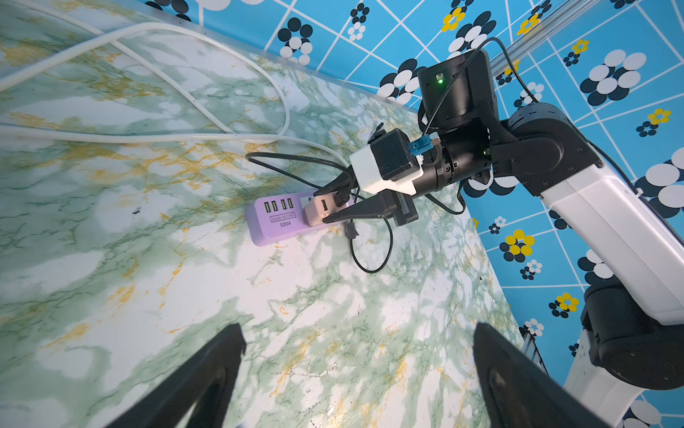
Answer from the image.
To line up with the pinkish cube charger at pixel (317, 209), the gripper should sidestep left.
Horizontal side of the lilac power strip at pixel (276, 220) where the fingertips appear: right
